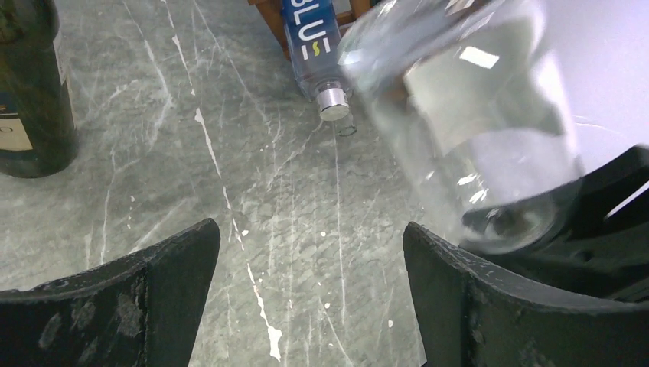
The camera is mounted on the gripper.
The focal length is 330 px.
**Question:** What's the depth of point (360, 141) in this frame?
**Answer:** 57.2 centimeters

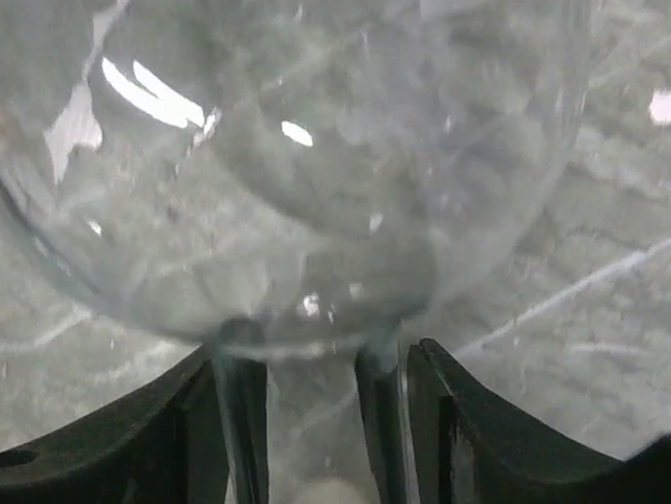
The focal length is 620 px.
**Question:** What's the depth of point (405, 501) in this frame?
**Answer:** 15.2 centimeters

